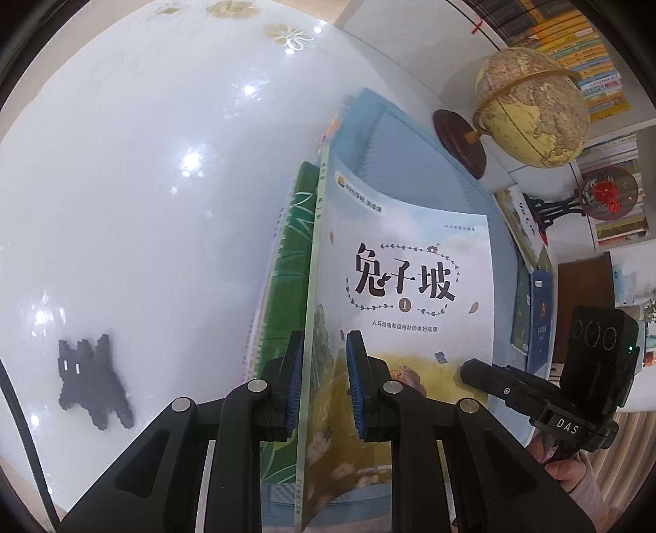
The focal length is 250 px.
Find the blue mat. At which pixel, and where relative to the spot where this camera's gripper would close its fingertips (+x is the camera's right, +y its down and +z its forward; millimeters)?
[409, 163], offset (100, -166, 137)

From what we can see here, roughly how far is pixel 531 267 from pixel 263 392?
503 mm

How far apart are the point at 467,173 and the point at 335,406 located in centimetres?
37.5

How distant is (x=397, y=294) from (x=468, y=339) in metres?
0.070

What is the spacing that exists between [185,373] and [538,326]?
1.957ft

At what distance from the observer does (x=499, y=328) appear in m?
0.319

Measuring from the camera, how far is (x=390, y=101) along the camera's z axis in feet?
0.952

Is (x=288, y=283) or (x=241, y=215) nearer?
(x=288, y=283)

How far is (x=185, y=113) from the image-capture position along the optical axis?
17.2cm

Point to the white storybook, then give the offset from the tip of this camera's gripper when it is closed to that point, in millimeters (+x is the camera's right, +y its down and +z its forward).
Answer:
(409,278), offset (56, -32, 30)

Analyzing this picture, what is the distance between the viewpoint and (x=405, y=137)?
273 mm

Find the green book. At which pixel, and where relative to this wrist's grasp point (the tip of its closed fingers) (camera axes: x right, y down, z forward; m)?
[288, 262], offset (-0.022, -0.042, 0.020)

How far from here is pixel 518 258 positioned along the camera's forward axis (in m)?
0.379

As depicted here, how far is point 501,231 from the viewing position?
0.356m

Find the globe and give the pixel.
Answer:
(532, 105)

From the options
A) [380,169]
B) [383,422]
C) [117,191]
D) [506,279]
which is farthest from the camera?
[506,279]

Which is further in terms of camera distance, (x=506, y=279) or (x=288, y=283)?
(x=506, y=279)

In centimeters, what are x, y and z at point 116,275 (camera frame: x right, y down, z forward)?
(-15.3, 0.1, 13.8)

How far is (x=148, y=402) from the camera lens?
0.437 feet

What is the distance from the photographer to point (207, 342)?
0.161 meters

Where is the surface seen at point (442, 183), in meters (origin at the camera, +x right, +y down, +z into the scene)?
(0.155, -0.119, 0.292)
